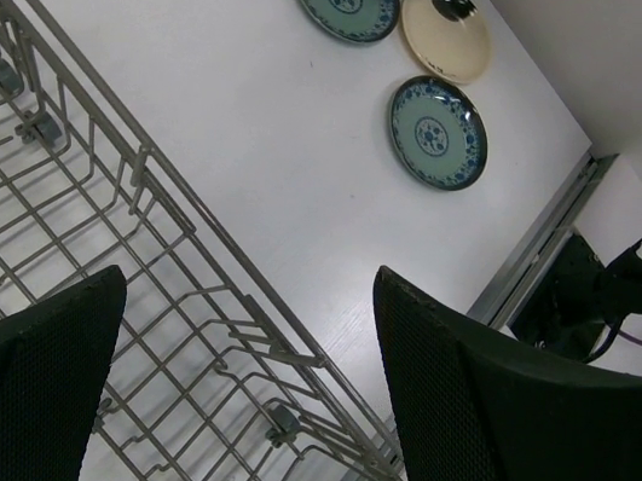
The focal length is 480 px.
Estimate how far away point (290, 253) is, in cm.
48.5
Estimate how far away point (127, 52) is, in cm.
46.5
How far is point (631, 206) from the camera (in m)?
0.717
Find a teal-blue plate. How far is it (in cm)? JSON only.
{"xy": [438, 131], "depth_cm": 59.7}
